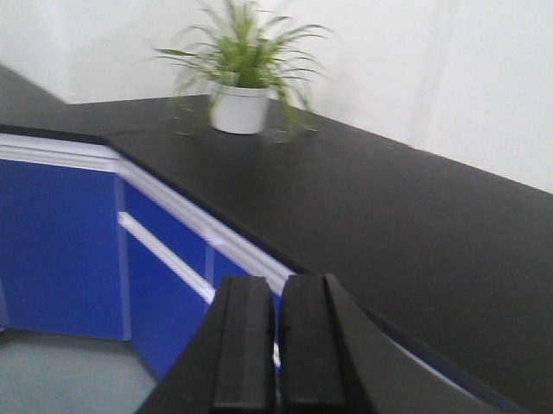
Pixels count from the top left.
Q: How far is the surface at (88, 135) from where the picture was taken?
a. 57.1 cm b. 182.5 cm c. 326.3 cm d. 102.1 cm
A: d
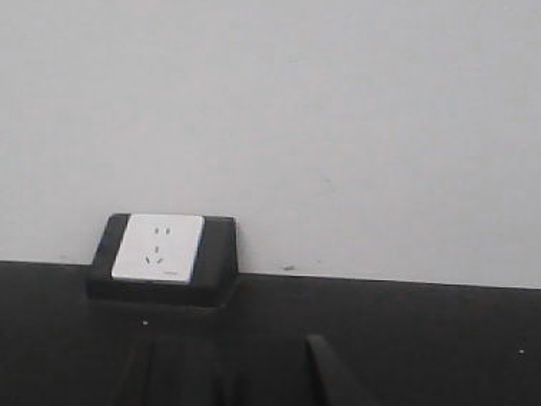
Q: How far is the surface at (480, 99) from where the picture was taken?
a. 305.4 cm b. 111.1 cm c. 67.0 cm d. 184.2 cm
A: c
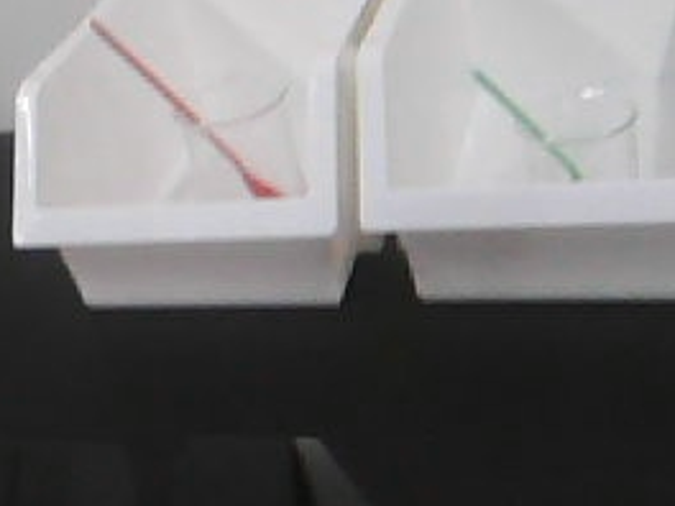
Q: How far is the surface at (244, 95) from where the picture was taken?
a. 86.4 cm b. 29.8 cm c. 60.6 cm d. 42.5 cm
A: c
